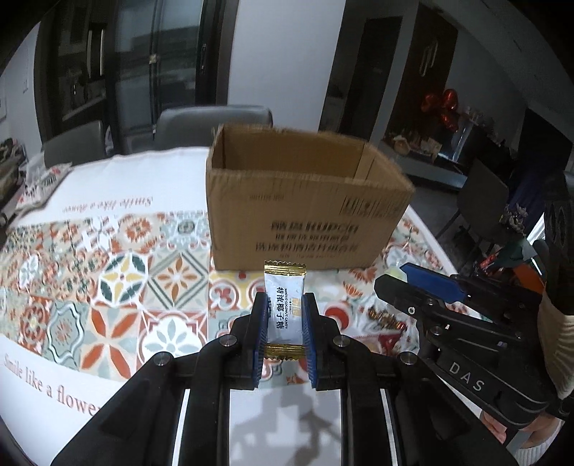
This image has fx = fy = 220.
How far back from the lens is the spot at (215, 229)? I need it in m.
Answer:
about 0.23 m
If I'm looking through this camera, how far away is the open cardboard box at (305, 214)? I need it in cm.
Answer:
about 23 cm
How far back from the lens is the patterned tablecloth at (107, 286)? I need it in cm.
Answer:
about 23 cm
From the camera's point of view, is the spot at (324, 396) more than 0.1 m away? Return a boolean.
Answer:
true
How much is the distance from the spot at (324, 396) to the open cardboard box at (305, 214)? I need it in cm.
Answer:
about 20 cm
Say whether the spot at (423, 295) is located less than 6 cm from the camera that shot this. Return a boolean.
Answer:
false
